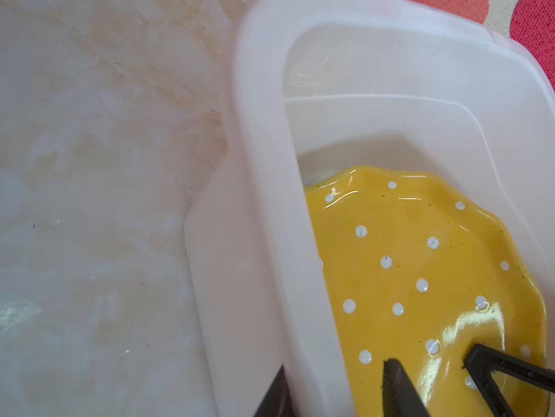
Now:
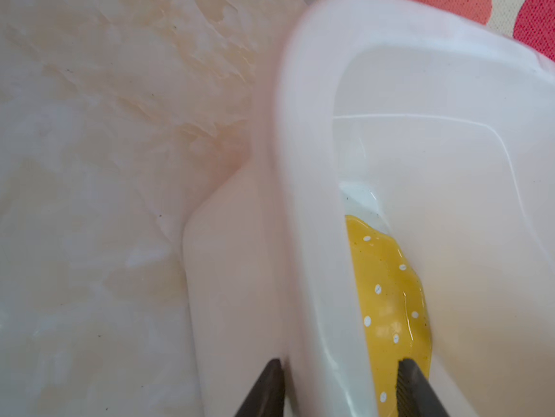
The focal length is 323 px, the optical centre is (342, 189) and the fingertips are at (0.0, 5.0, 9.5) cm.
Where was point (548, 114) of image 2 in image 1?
[512, 89]
